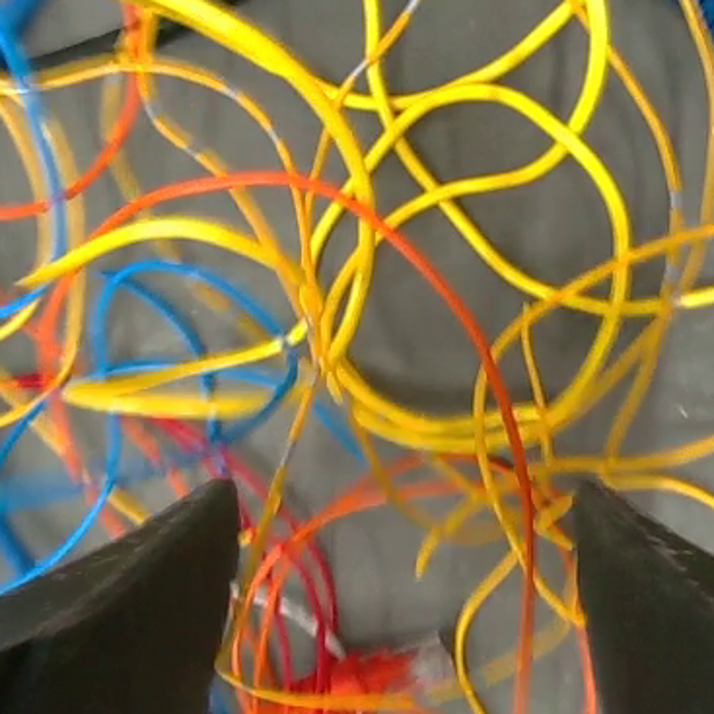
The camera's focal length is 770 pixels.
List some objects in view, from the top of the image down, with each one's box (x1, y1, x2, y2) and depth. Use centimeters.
blue cable: [93, 261, 364, 461]; 18.3 cm
red connector: [292, 634, 453, 695]; 19.0 cm

